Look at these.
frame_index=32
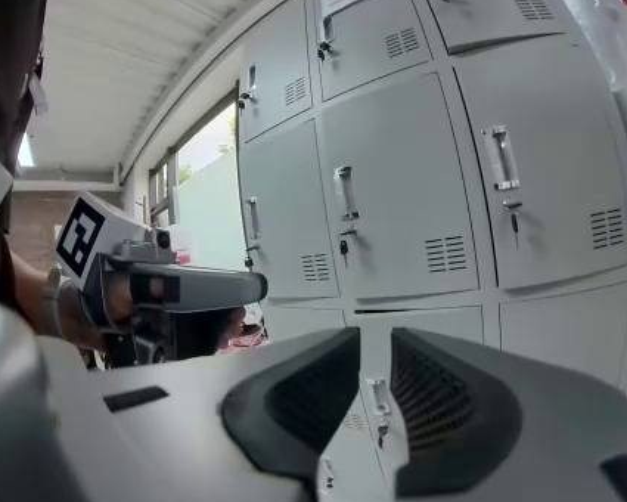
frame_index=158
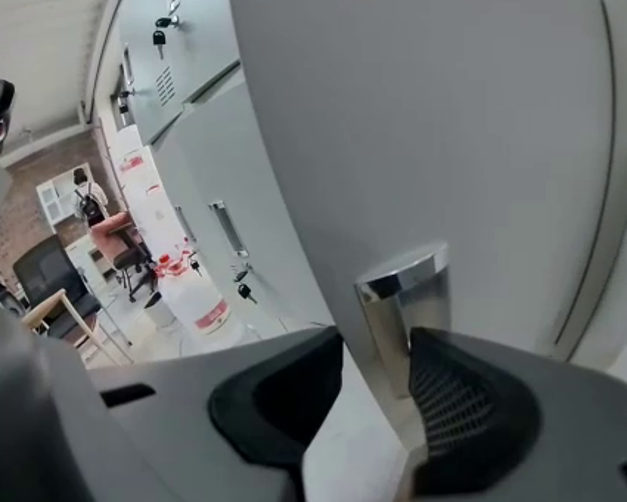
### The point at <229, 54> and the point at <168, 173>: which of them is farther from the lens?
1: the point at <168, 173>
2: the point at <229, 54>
1

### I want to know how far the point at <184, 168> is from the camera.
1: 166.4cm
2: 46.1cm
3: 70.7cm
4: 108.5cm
2

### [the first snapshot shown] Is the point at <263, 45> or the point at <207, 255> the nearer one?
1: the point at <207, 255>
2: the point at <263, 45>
2

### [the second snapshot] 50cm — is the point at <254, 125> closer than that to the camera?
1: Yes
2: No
1

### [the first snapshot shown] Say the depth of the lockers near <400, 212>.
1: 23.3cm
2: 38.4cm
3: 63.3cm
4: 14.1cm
2

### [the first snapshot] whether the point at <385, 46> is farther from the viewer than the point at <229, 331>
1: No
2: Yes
2

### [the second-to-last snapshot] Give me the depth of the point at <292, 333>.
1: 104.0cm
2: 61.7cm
2

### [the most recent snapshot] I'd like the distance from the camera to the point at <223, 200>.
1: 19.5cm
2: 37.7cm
2

